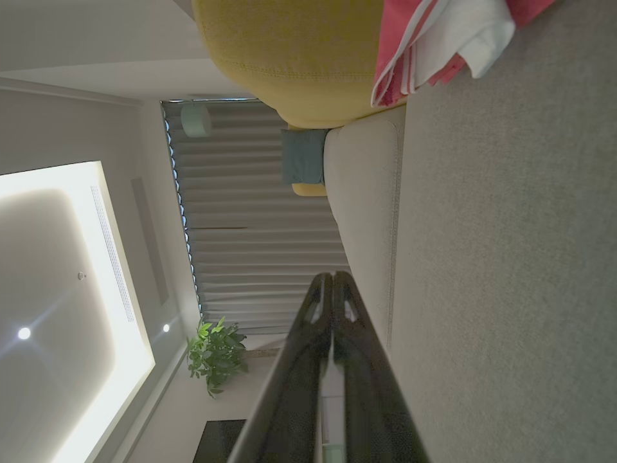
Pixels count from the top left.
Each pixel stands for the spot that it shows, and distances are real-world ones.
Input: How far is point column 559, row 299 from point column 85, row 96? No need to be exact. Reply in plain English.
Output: Somewhere around 11 feet.
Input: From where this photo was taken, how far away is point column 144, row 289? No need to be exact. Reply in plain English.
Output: Its depth is about 12 feet.
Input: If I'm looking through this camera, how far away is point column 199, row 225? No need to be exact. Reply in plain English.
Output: 13 feet.
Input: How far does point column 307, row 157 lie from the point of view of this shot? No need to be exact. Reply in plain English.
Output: Approximately 9 feet.
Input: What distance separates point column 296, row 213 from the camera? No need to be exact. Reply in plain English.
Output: Point column 296, row 213 sits about 13 feet away.
